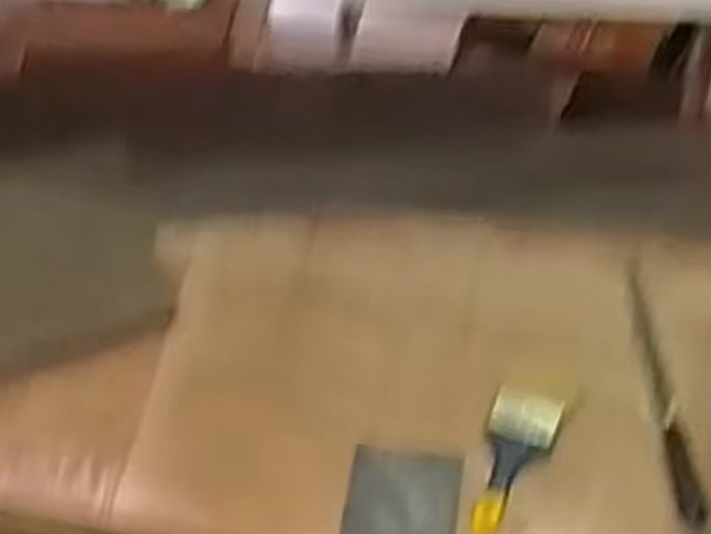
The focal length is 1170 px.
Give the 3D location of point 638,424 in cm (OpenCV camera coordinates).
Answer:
(28.0, 15.8, 119.2)

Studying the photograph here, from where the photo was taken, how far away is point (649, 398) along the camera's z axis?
3.960ft

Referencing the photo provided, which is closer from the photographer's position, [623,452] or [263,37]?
[623,452]

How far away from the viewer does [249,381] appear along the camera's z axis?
123.9 centimetres

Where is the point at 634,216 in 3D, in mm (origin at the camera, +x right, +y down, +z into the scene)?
(305, -52, 1350)

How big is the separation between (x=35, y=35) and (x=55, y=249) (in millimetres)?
520

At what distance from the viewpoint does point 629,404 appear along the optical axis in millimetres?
1203

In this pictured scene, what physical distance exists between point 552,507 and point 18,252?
0.69 meters

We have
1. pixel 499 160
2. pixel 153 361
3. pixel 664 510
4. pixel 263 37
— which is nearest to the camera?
pixel 664 510

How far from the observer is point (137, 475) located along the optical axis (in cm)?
118.8

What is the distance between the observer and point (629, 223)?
134.1 centimetres

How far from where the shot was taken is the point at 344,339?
1.27 m

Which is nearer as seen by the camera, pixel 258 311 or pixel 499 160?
pixel 258 311

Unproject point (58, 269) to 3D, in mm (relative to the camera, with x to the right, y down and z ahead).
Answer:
(-349, 2, 1355)

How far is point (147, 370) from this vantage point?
1258mm

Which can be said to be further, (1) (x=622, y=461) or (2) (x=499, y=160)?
(2) (x=499, y=160)

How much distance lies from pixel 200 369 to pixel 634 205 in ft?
1.70

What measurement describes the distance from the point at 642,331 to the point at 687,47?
0.57 m

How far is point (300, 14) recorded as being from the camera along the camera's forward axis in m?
1.80

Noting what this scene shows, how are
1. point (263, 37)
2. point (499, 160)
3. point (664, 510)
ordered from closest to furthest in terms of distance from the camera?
point (664, 510) → point (499, 160) → point (263, 37)

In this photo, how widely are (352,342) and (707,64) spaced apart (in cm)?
82.5

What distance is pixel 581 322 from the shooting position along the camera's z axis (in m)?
1.26

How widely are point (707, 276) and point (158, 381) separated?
23.53 inches
